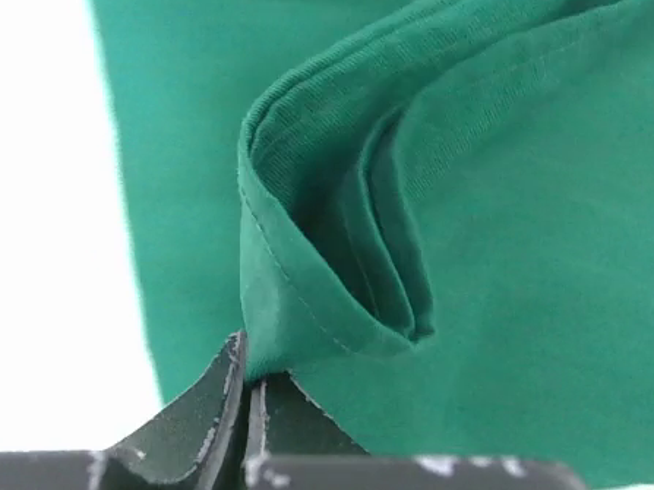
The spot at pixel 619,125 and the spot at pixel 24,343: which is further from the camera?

spot at pixel 24,343

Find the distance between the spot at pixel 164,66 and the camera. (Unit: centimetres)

22.8

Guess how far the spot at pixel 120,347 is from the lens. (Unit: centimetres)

31.8

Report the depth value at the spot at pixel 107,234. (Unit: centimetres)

30.8

